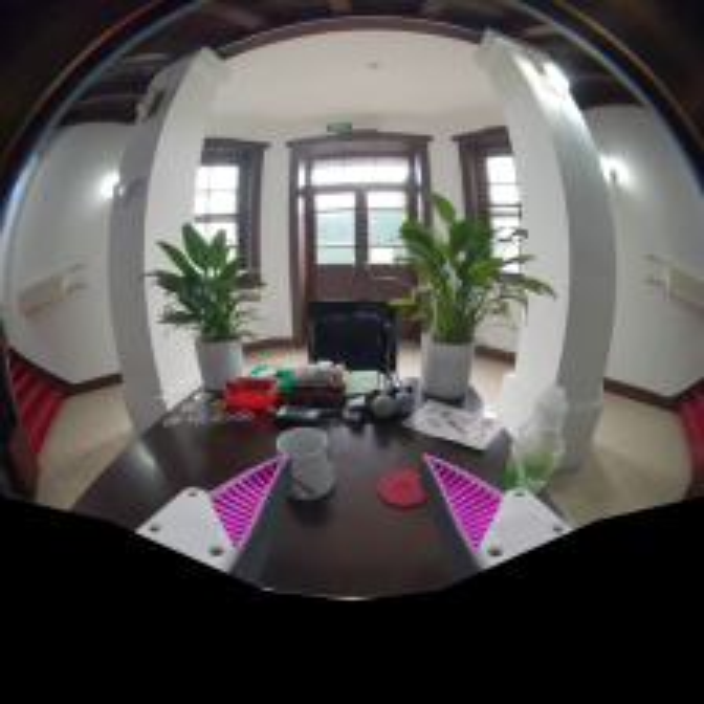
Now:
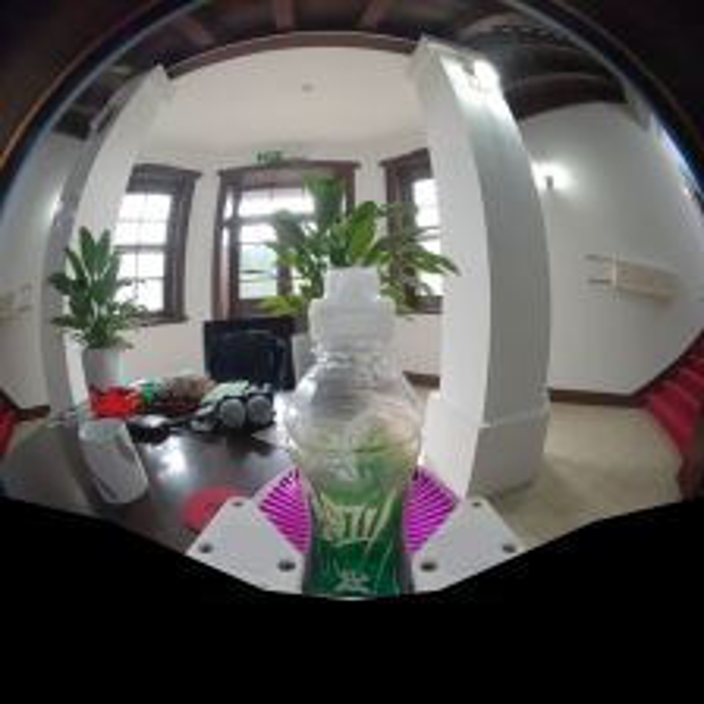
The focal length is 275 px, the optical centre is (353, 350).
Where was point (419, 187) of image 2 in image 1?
[493, 163]
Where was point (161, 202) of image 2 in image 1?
[228, 173]
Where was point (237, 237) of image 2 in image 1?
[312, 205]
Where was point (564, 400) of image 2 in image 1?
[615, 391]
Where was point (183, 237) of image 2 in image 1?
[256, 207]
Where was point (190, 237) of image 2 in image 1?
[263, 206]
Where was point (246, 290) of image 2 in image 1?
[324, 257]
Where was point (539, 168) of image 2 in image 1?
[604, 162]
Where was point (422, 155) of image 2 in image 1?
[495, 133]
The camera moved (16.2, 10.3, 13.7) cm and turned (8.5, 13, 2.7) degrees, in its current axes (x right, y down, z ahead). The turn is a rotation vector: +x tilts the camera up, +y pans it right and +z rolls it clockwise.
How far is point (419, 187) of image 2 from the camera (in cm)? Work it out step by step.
Match in image 1: (493, 163)
Lens distortion: too large to triangulate
Depth ≈ 306.8 cm
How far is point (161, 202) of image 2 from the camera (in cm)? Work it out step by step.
Match in image 1: (228, 173)
Lens distortion: too large to triangulate
Depth ≈ 261.5 cm
